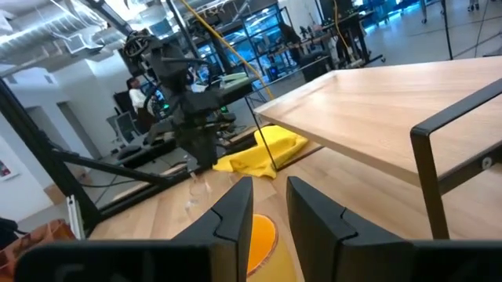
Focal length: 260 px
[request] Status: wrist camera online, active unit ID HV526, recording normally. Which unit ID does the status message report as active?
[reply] The active unit ID is HV526.
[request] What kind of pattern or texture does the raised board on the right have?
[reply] It has a pale, light wood-grain look.
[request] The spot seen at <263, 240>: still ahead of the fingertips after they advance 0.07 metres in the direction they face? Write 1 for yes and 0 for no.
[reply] 1
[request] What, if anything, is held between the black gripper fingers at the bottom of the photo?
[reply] Nothing clearly held; an orange-topped object is just beyond the fingers.
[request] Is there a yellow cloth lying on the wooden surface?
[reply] Yes, there is.
